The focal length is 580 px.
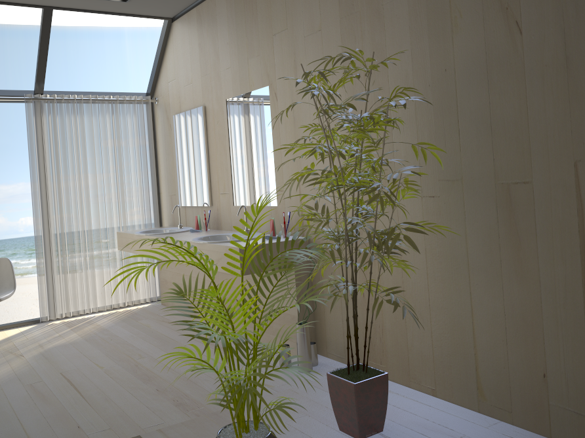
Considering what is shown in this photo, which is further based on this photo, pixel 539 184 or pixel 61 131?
pixel 61 131

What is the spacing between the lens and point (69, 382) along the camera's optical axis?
145 inches

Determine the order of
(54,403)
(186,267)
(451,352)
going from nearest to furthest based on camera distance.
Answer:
1. (451,352)
2. (54,403)
3. (186,267)

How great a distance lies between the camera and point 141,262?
2.28 m

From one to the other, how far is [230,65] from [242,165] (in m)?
0.80

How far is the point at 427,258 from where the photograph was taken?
3.02 meters

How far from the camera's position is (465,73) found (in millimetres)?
2695

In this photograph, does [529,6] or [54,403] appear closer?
[529,6]

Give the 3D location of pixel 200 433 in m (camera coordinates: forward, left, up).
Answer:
(2.81, 0.44, -1.01)

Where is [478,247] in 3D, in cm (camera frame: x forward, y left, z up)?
(275, -87, -13)

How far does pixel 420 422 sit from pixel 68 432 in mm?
1710

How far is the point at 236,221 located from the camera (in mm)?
4666

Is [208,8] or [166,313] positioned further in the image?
[166,313]

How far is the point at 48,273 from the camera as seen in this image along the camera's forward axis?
17.4 feet

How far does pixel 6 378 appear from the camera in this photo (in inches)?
150

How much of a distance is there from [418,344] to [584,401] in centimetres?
88

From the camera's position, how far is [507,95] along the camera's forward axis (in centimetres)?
253

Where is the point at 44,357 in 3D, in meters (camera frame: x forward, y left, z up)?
(4.26, 1.80, -1.00)

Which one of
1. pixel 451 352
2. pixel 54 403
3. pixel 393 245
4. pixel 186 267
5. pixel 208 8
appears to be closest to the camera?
pixel 393 245

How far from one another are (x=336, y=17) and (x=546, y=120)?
151 cm

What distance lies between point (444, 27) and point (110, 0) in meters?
3.08

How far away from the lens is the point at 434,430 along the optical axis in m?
2.70

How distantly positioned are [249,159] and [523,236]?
2.35m
